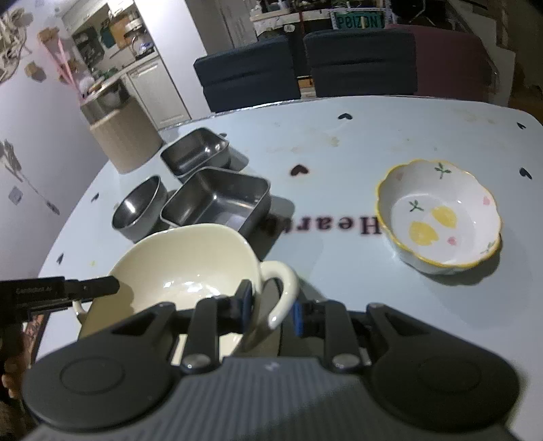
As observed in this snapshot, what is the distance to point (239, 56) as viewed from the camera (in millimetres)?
729

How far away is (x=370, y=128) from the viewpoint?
0.387m

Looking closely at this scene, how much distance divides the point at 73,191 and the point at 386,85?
1401mm

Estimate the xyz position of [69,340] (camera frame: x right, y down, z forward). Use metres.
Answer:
(-0.332, 0.178, 0.280)

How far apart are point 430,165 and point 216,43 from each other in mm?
2306

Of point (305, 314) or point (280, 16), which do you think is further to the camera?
point (280, 16)

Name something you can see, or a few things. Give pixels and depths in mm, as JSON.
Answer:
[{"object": "cream two-handled bowl", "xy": [190, 268], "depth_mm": 215}, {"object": "printed lettering", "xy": [353, 226], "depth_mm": 283}]

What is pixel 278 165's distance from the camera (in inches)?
15.16

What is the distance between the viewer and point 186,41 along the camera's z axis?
1.598 metres

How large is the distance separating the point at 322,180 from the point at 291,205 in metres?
0.061

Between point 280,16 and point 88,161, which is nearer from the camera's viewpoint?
point 88,161

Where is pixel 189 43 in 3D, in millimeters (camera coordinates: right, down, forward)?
(-715, -1607, 1615)

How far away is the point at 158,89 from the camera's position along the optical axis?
2.043 m

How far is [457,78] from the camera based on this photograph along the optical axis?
3.790 ft

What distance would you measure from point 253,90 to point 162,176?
0.571m

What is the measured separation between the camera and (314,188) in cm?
33.6

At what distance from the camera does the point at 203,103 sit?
212.2cm

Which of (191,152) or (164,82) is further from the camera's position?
(164,82)
